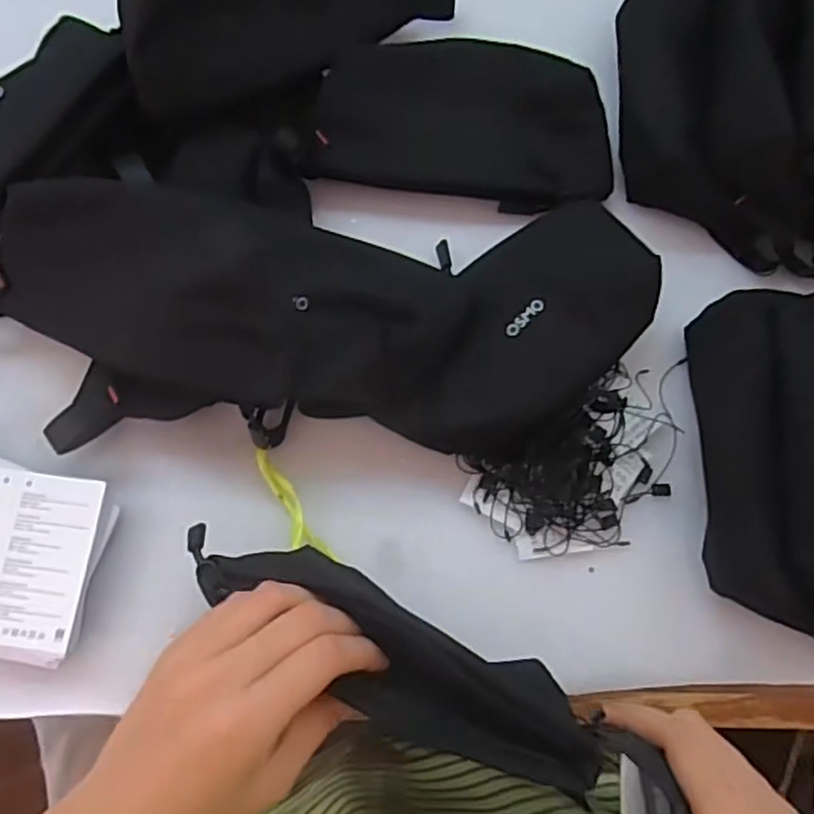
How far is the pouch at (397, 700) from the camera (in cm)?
32.3
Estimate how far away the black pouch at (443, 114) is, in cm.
43.2
